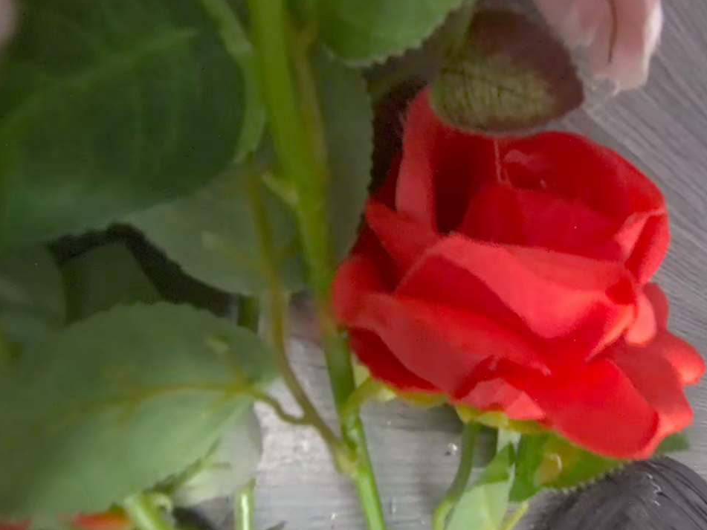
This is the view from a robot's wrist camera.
Determine whether the surface at (528, 488) or the surface at (19, 216) is closer to the camera.
Answer:
The surface at (19, 216).
What's the depth to the surface at (596, 277)?
Answer:
~7.8 cm.
What's the distance to the surface at (551, 401) from the camera position?
Answer:
~8.3 cm.
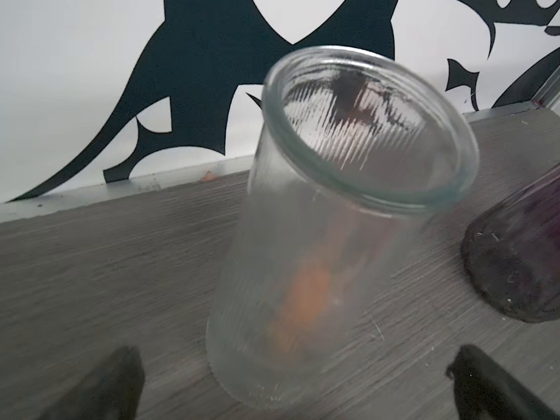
What's the depth to the surface at (115, 193)?
Answer:
~30.9 cm.
What's the distance to the surface at (477, 270) from the camera position?
Answer:
~30.5 cm.
